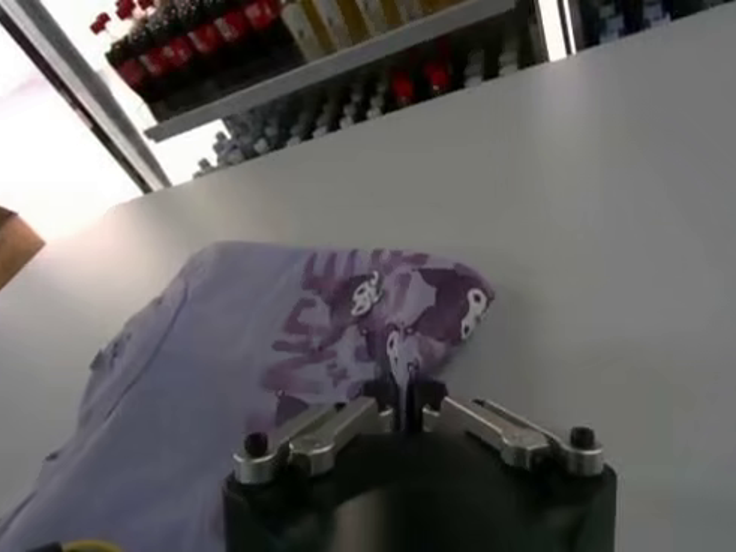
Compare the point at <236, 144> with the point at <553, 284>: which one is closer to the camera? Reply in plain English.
The point at <553, 284>.
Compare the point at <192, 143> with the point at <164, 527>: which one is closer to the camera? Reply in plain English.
The point at <164, 527>.
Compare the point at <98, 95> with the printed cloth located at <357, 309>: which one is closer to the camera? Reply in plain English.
The printed cloth located at <357, 309>.
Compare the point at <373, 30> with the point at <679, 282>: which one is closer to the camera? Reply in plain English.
The point at <679, 282>.
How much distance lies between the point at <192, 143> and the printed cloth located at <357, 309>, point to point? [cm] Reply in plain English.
187.7 cm or so.
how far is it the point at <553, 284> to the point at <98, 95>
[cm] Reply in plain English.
Looks like 214.7 cm.
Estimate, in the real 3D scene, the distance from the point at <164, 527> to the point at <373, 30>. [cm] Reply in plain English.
About 93.0 cm, straight-line.
